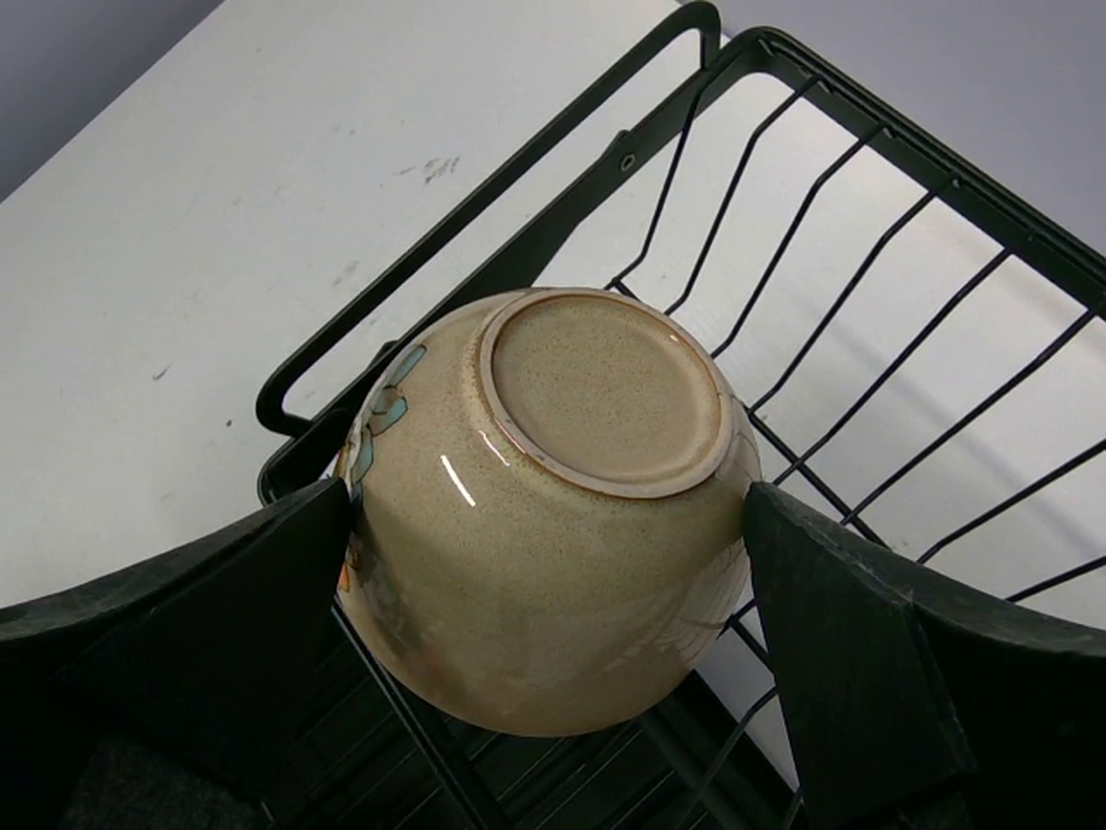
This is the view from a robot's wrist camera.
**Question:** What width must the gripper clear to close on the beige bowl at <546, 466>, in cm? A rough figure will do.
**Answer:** 8

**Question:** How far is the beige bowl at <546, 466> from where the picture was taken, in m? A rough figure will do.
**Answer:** 0.13

